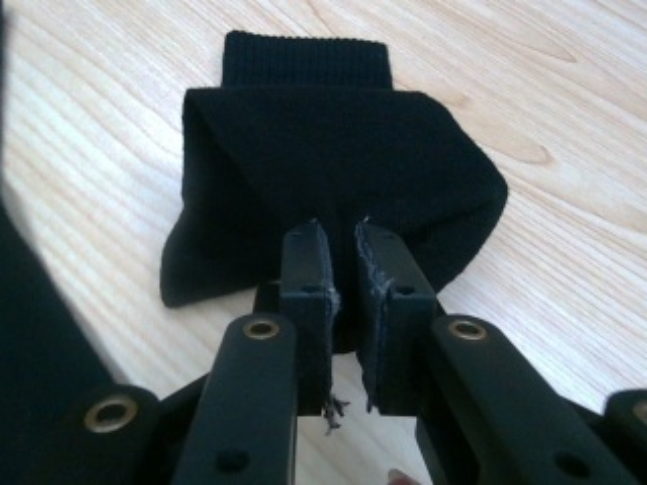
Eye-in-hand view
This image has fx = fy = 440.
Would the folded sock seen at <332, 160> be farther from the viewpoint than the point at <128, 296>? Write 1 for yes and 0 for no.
0
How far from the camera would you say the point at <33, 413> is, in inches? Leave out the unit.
4.7
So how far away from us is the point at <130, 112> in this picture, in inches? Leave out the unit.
6.7
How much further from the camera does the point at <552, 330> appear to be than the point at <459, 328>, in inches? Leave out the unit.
3.3
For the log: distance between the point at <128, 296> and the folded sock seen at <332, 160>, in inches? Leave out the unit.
3.2
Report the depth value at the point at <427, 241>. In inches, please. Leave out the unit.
4.6
